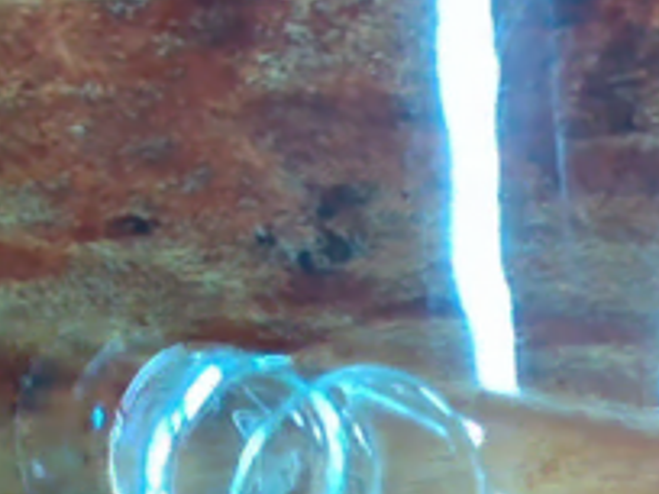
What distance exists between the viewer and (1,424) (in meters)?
0.54

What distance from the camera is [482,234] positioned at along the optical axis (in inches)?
24.90

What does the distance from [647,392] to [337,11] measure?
224mm

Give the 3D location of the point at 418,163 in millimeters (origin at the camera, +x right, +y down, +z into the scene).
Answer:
(37, -35, 618)

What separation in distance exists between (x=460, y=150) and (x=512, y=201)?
3.4 centimetres

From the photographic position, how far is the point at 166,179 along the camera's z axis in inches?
22.25

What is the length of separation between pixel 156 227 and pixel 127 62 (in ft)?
0.21

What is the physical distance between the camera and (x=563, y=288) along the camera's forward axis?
0.65 metres

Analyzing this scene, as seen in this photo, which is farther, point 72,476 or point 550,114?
point 550,114

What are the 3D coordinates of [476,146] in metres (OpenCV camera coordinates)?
(0.061, -0.042, 0.630)

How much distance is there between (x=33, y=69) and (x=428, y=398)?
21.5 centimetres

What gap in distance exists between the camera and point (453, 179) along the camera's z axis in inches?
24.62

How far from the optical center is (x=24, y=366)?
1.770 feet

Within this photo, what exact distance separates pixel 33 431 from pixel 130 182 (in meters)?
0.10

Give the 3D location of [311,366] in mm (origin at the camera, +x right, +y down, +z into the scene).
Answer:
(-7, 49, 595)

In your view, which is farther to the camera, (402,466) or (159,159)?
(402,466)

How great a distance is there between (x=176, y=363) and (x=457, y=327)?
0.13 m

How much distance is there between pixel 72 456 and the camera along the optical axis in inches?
21.60

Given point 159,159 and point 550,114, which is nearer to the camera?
point 159,159

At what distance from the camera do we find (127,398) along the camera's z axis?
55.9 centimetres

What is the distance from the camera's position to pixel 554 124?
64.8 cm
